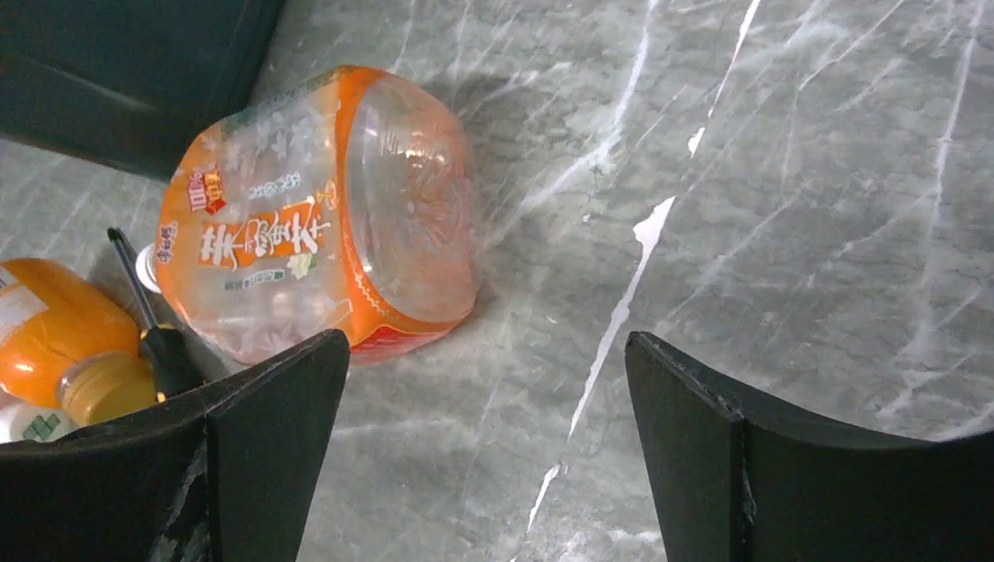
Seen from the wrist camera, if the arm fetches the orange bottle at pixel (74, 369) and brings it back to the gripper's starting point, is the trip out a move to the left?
Yes
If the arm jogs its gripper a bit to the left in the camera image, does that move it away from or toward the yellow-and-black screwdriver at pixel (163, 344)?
Toward
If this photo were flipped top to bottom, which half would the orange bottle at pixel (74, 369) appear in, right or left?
Left
